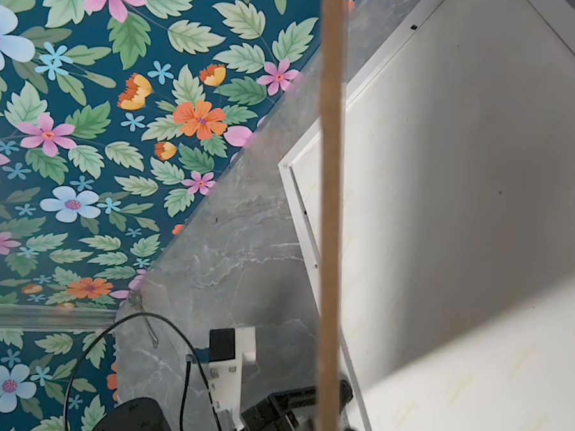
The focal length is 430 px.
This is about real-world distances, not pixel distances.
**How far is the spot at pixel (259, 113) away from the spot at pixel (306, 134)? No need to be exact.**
Around 16 centimeters

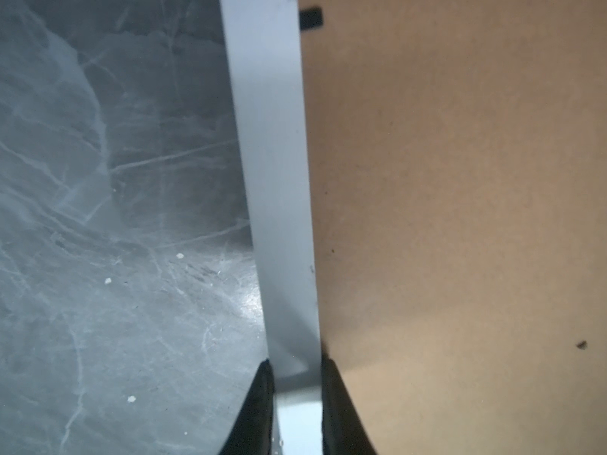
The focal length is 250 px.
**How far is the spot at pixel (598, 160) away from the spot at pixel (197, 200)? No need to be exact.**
Around 16 centimeters

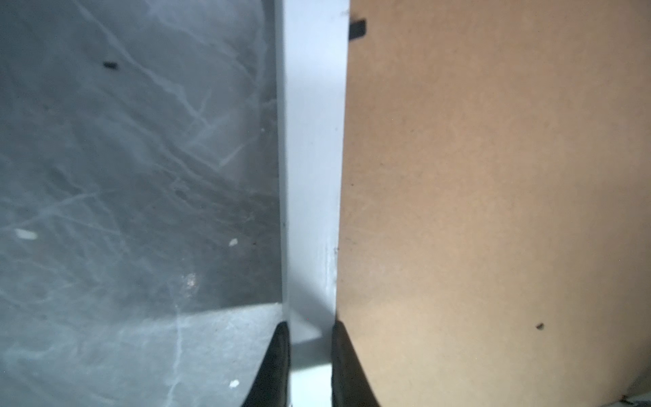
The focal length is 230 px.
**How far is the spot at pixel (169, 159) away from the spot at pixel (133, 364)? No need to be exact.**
Around 9 centimeters

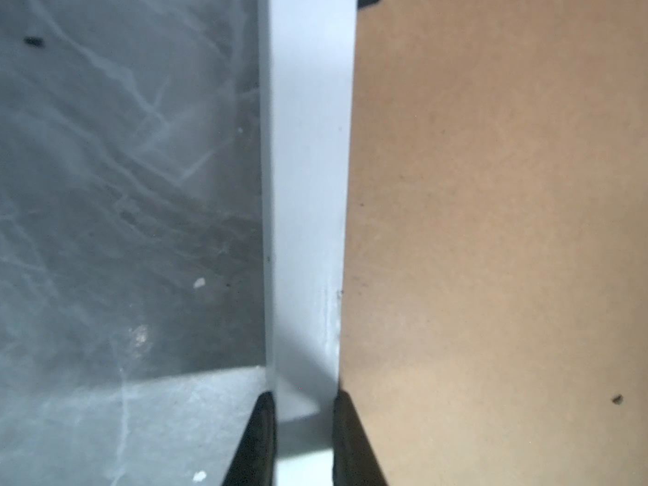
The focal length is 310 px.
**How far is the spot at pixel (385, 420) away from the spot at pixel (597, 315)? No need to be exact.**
Around 9 centimeters

